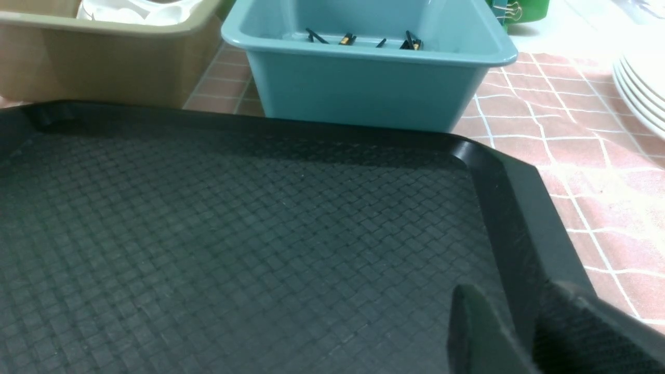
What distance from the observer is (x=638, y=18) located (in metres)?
0.755

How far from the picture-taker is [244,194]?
361 mm

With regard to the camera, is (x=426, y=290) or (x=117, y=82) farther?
(x=117, y=82)

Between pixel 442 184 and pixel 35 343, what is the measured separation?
0.297 m

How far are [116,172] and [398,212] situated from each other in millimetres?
221

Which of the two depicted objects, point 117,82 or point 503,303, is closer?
point 503,303

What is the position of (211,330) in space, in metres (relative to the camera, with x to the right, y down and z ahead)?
(-0.074, 0.077, 0.269)

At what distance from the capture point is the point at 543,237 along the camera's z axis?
12.23 inches

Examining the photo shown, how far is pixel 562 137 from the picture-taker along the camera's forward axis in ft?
1.479

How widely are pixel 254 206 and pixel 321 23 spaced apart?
34.4 centimetres

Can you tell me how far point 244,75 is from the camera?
52.2cm

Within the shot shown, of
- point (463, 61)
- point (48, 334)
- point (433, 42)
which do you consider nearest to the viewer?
point (48, 334)

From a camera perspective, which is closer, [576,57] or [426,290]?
[426,290]

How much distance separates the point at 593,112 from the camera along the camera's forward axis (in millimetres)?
495

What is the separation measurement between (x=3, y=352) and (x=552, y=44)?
26.41 inches

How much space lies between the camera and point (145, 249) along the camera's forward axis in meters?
0.312

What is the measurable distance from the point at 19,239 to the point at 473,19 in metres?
0.416

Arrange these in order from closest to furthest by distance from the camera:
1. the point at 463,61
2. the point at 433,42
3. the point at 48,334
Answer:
1. the point at 48,334
2. the point at 463,61
3. the point at 433,42

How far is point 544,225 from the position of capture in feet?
1.050

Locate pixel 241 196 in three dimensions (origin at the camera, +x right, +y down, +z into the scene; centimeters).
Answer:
(-7.7, 0.1, 36.0)

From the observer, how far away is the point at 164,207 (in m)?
0.344

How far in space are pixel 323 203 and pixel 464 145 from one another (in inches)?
5.71

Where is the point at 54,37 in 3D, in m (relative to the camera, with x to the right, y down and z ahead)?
(-0.222, -0.123, 0.366)
